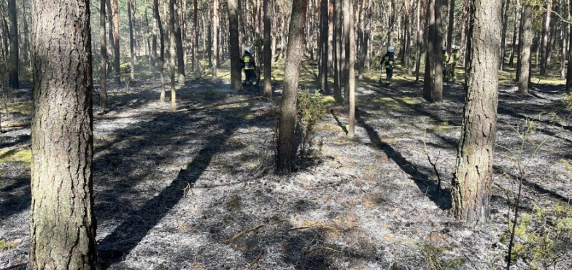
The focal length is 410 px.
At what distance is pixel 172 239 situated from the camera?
4797 millimetres

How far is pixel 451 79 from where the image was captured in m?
23.7

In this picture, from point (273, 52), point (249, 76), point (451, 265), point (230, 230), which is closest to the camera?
point (451, 265)

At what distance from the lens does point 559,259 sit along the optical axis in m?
4.29

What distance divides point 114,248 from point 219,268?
4.06ft

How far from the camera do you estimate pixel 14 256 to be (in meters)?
4.17

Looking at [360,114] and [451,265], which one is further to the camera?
[360,114]

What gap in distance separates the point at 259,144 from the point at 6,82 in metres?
9.52

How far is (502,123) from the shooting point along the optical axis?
1125 cm

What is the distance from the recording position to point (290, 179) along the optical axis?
688cm

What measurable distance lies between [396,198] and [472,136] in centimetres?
153

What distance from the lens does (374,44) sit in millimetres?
50156

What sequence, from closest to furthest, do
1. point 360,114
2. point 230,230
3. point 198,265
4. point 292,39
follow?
point 198,265 → point 230,230 → point 292,39 → point 360,114

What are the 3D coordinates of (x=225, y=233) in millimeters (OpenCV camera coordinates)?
(-738, 1204, 5016)

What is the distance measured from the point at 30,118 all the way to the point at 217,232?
9.36 meters

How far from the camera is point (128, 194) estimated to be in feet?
20.6

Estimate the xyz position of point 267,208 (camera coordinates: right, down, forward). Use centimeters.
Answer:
(-26, 104, 581)

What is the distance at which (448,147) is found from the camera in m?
9.07

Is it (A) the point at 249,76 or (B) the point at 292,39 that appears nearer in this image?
(B) the point at 292,39

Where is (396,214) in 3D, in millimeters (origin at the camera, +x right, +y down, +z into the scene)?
(1521, 1089, 5625)

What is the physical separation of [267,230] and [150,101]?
1194 centimetres

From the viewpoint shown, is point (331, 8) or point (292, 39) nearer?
point (292, 39)

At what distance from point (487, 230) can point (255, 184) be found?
345 cm
